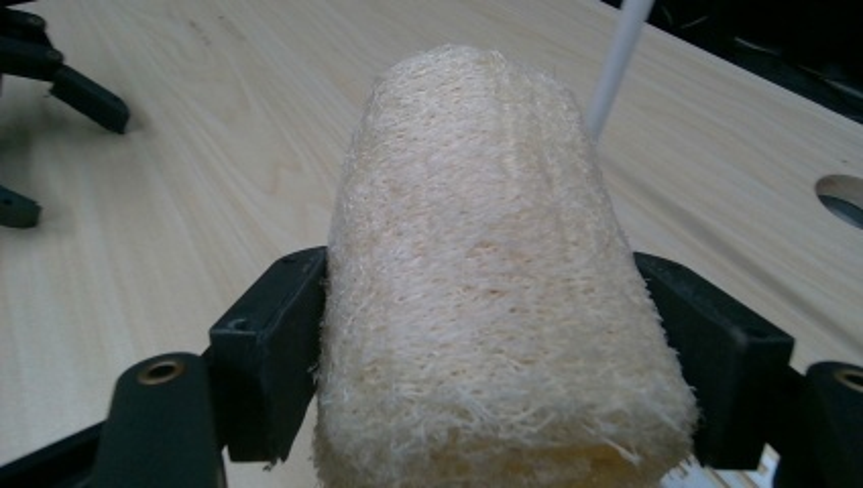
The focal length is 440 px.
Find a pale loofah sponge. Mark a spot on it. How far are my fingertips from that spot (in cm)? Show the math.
Where the fingertips would meet: pixel (465, 269), depth: about 11.2 cm
Pale loofah sponge: pixel (501, 381), depth: about 5.9 cm
Ahead = object depth - fingertip depth = 5.9 - 11.2 = -5.3 cm
Right of the fingertips: about 0.1 cm
Down from the fingertips: about 1.2 cm
Total distance = sqrt(ahead^2 + right^2 + down^2) = sqrt((-5.3)^2 + 0.1^2 + 1.2^2) = 5.4 cm
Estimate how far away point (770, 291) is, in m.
0.217
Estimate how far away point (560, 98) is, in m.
0.103
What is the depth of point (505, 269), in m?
0.070
